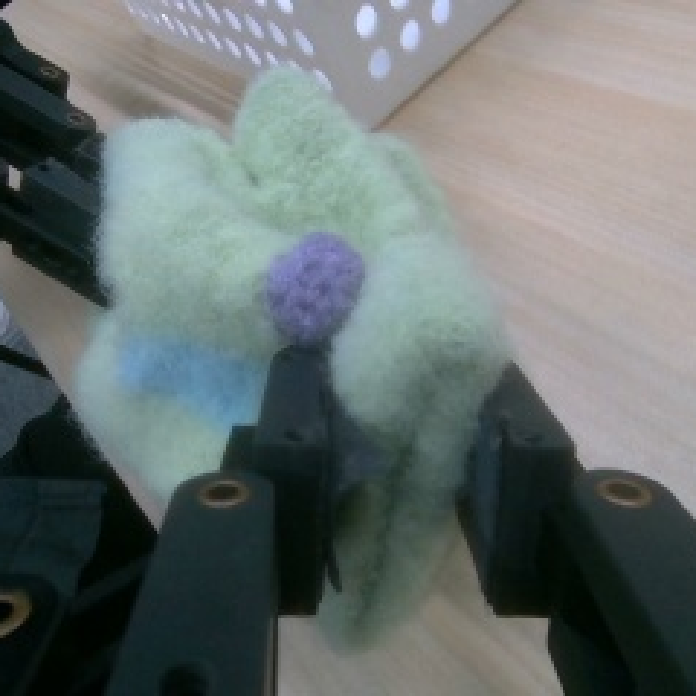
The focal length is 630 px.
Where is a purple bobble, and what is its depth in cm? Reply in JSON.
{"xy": [317, 274], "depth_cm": 9.2}
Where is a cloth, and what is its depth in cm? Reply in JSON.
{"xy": [279, 242], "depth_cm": 9.6}
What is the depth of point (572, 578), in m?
0.069
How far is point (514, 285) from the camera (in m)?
0.173
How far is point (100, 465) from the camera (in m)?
0.298
